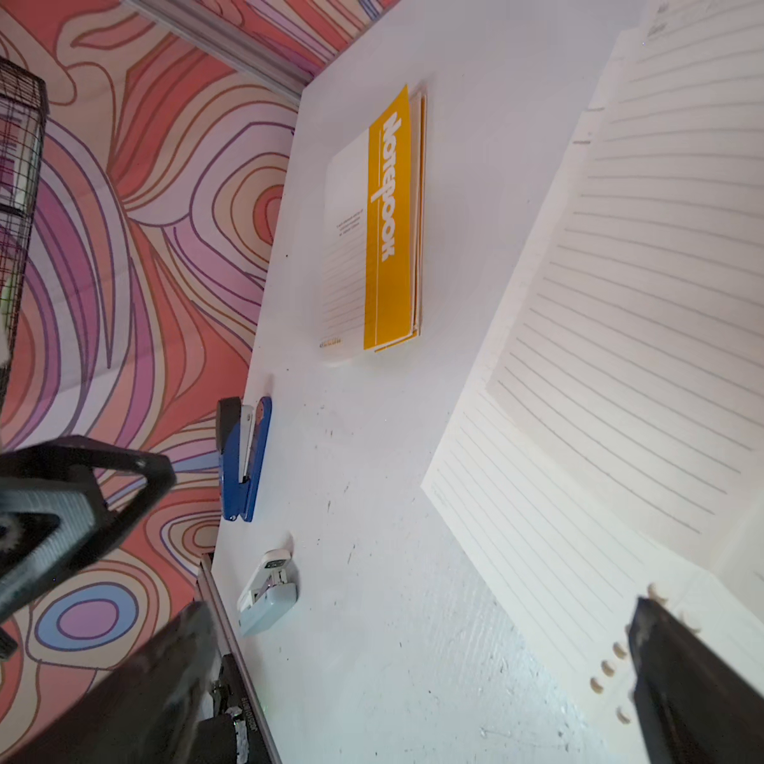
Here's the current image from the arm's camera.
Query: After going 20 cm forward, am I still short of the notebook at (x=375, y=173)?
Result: Yes
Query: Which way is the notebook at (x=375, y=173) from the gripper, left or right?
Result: Left
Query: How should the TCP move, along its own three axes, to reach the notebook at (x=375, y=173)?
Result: Left 5.1 cm / up 7.2 cm / forward 36.3 cm
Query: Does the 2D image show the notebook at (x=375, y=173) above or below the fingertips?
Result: Above
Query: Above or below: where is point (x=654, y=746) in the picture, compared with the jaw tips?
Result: Below
